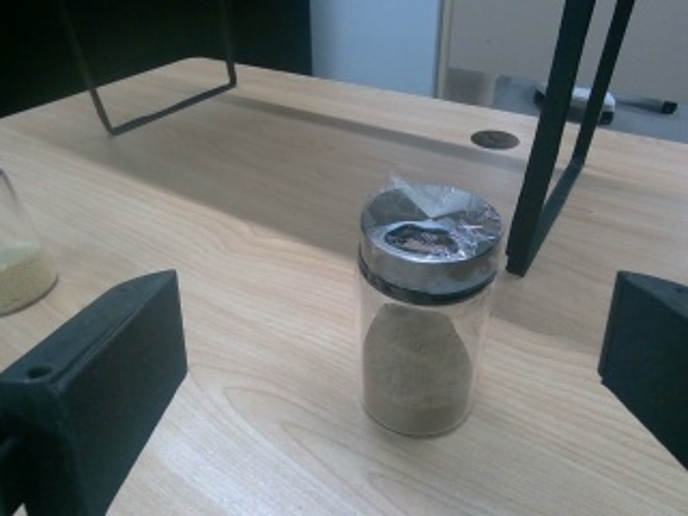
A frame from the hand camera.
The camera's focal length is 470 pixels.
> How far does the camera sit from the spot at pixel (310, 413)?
The distance from the camera to the spot at pixel (310, 413) is 27.1 centimeters.
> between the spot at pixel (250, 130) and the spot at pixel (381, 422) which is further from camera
Checking the spot at pixel (250, 130) against the spot at pixel (381, 422), the farther from the camera turns out to be the spot at pixel (250, 130).
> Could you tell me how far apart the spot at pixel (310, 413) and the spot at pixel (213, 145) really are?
The real-world distance between the spot at pixel (310, 413) and the spot at pixel (213, 145) is approximately 41.6 centimeters.
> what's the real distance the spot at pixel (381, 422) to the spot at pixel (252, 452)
The Euclidean distance from the spot at pixel (381, 422) to the spot at pixel (252, 452) measures 7.2 centimeters.
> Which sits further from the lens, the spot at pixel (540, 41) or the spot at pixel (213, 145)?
Depth comparison of the spot at pixel (213, 145) and the spot at pixel (540, 41): the farther is the spot at pixel (540, 41).
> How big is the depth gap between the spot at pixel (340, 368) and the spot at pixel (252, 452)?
The difference in camera distance, the spot at pixel (340, 368) minus the spot at pixel (252, 452), is 4.2 centimeters.
